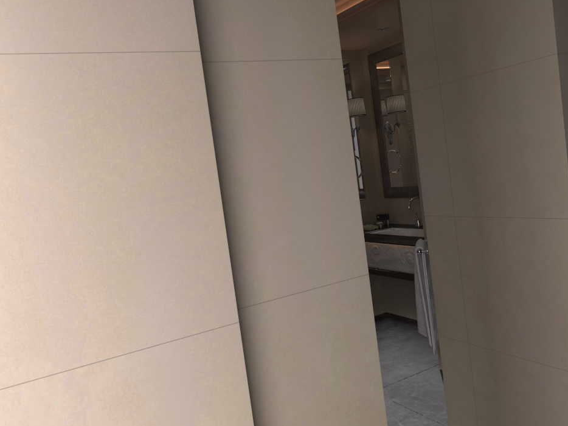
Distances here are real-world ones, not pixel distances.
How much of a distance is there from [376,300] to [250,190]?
155 inches

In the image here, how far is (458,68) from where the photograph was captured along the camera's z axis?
2.45 m

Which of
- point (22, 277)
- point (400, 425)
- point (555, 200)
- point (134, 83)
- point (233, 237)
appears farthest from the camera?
point (400, 425)

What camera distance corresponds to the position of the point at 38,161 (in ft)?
3.48

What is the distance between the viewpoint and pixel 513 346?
95.7 inches

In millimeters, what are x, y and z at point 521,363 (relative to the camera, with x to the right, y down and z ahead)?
(1055, 667, 2409)

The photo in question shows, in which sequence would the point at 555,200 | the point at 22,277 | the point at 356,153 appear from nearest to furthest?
the point at 22,277 < the point at 555,200 < the point at 356,153

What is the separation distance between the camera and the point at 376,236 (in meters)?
4.39

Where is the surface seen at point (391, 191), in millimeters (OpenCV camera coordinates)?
(977, -194, 4908)

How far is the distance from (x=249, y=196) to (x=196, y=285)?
299 millimetres

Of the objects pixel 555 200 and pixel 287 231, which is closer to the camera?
pixel 287 231

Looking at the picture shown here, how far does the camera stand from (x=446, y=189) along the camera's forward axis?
8.61 ft

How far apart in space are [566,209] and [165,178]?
164 cm

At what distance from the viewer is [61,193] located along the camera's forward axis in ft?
3.54

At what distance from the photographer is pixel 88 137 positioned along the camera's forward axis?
43.5 inches

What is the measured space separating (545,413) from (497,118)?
4.23ft

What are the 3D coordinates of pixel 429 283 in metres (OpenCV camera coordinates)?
(0.85, 0.41, 3.16)

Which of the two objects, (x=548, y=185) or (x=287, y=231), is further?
(x=548, y=185)

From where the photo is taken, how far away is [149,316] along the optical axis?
3.84 feet

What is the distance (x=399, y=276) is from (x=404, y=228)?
2.01ft

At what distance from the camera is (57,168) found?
108 centimetres

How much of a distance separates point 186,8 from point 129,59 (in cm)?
18

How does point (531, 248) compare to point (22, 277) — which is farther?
point (531, 248)
